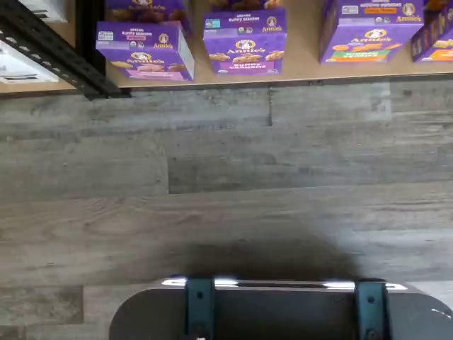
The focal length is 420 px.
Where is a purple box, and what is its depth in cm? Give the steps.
Position in the image: (148, 51)
Edge pixels: (96, 49), (191, 53)
Size in the image = √((191 - 96)² + (53 - 49)²) = 95 px
True size ≈ 17.9 cm
Distance = focal length · true size / size in the image = 420 · 17.9 / 95 = 79.1 cm
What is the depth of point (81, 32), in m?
0.86
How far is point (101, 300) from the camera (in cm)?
95.8
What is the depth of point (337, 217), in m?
0.93
